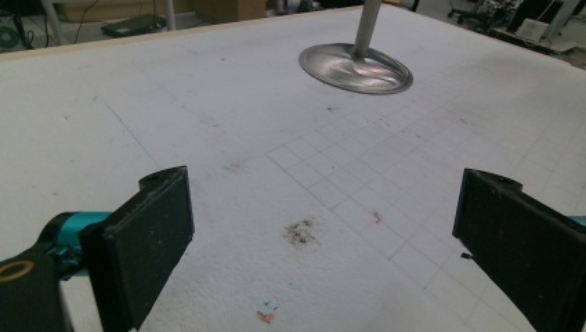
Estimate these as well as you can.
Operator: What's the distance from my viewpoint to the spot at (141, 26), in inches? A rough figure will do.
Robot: 74 inches, roughly.
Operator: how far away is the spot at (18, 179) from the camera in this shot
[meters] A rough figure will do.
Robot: Its depth is about 0.19 meters.
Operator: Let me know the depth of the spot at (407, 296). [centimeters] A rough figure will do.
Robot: That's 16 centimeters.
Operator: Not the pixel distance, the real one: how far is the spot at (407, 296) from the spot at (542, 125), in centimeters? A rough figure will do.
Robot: I get 31 centimeters.
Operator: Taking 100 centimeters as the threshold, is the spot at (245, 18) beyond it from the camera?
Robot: yes
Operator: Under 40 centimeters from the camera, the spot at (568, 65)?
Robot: no
